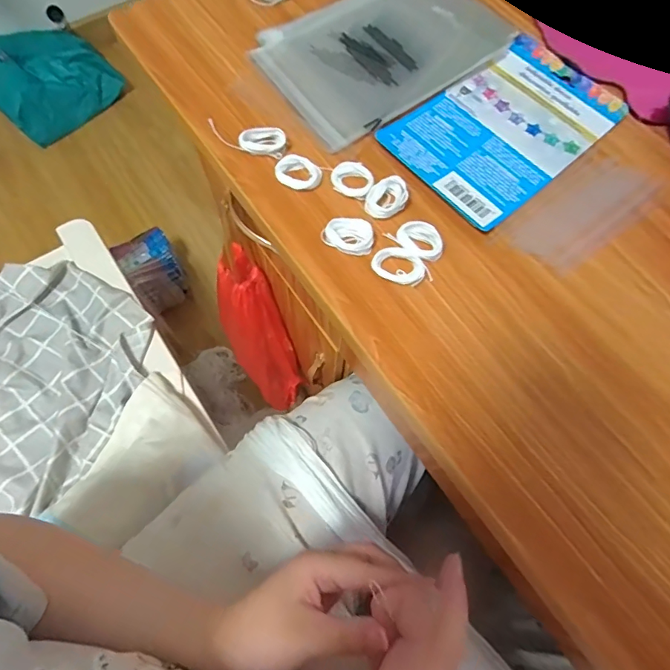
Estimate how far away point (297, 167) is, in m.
0.340
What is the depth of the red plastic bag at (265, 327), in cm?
67.8
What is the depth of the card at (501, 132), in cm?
36.5
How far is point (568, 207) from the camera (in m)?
0.336
